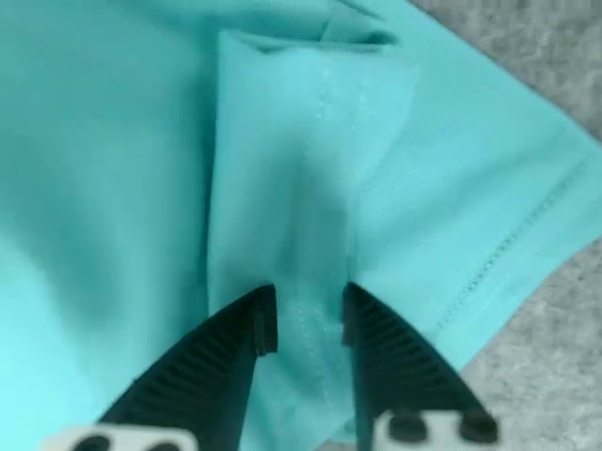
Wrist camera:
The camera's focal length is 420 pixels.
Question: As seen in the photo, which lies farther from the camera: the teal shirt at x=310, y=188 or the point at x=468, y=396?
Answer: The teal shirt at x=310, y=188.

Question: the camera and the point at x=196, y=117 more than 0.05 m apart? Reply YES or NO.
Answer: YES.

